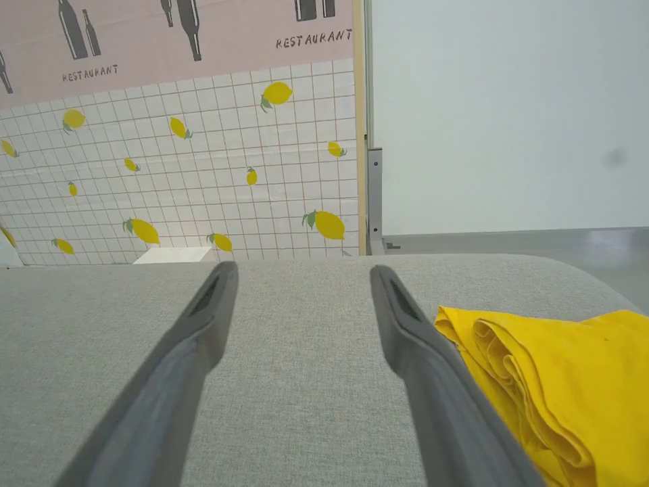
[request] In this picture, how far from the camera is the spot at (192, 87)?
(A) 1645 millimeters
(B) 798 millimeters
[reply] B
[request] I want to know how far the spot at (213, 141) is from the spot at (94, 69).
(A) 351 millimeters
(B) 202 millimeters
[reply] A
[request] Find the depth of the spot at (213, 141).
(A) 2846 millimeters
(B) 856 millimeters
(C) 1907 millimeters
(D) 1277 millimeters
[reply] B
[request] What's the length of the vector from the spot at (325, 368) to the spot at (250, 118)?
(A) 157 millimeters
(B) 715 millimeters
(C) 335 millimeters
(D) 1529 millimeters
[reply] B
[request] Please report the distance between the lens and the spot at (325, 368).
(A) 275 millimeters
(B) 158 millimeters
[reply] A
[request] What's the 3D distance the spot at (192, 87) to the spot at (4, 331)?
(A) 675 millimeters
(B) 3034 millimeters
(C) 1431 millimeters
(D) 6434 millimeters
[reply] A
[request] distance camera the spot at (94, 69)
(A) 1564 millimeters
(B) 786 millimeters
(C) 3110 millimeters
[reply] B
